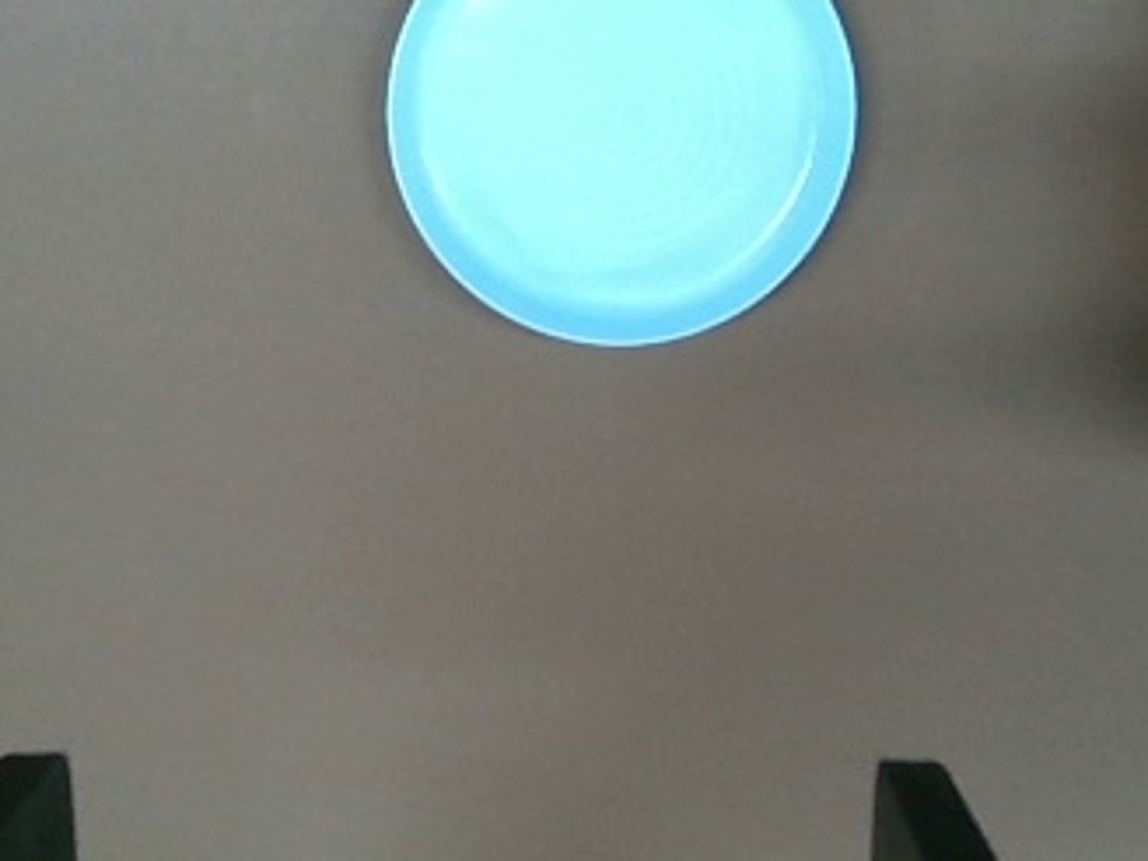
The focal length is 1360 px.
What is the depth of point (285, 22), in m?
0.552
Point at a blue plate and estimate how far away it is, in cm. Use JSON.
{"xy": [621, 71], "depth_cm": 54.2}
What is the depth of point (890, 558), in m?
0.595
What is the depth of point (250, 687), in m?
0.625
